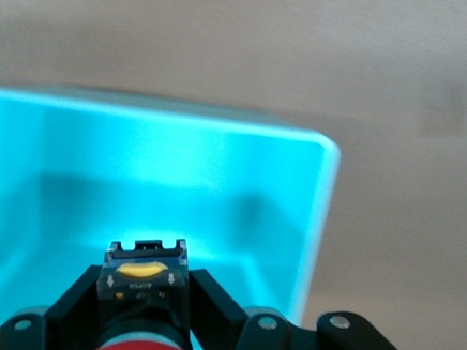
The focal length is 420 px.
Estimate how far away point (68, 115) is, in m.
0.229
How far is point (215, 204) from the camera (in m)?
0.241
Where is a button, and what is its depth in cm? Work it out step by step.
Position in the image: (149, 269)
Endpoints: (119, 271), (167, 268)
Size in the image = sqrt((167 - 119)**2 + (271 - 268)**2) = 48 px
True size ~ 1.5 cm
Depth = focal length * true size / size in the image = 420 * 1.5 / 48 = 13.1 cm
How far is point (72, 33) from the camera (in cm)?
22.0
